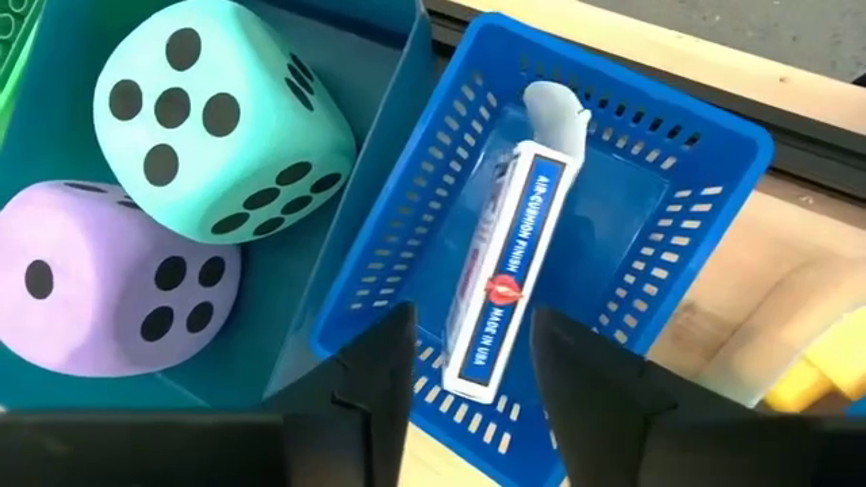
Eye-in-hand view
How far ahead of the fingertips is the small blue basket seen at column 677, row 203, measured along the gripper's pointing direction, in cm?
7.9 centimeters
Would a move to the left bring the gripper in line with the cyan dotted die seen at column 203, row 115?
Yes
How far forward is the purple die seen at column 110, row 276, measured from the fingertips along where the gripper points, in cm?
6.7 centimeters
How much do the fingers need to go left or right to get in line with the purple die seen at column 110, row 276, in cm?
Left: 14.4 centimeters
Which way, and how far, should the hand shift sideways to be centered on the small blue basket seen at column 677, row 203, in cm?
Right: 9.0 centimeters
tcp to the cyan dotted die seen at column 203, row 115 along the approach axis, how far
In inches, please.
3.0 inches
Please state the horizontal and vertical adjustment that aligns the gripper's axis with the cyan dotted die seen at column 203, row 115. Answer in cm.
Left: 9.8 centimeters / up: 4.4 centimeters
